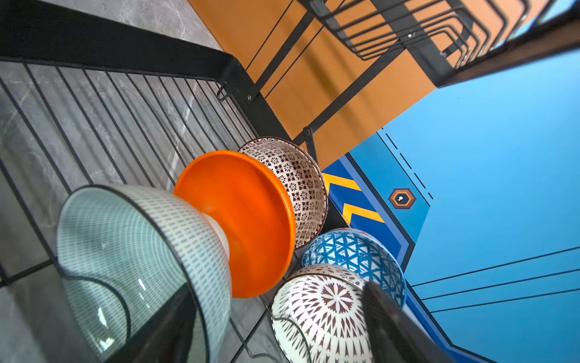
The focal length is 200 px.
### The cream dotted bowl near (298,182) stays where it is. Does the blue triangle-patterned bowl near (351,251) need to move up or down in the image to get there?
up

### For moving the white lattice bowl near (320,307) to the orange bowl near (238,220), state the direction in the image: up or down.
up

### In image coordinates, is the mint bowl near (135,251) located right or left of the white lattice bowl near (320,307)?
left

### The mint bowl near (135,251) is where the orange bowl near (238,220) has to end up. Which way does it move, left or right?
left

